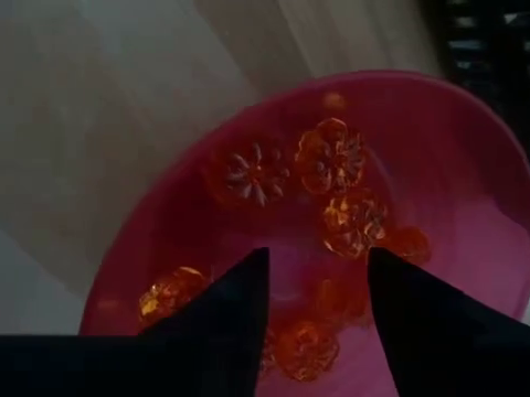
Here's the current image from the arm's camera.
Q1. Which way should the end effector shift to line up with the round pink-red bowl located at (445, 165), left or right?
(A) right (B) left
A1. A

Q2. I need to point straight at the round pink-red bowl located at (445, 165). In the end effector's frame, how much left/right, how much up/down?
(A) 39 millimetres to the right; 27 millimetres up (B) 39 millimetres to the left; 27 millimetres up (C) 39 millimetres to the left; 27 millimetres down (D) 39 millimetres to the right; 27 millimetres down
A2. A

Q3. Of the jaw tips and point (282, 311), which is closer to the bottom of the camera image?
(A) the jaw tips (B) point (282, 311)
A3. B

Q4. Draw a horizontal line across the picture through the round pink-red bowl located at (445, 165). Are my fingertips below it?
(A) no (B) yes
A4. B

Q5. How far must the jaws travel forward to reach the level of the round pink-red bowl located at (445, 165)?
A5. 10 millimetres.

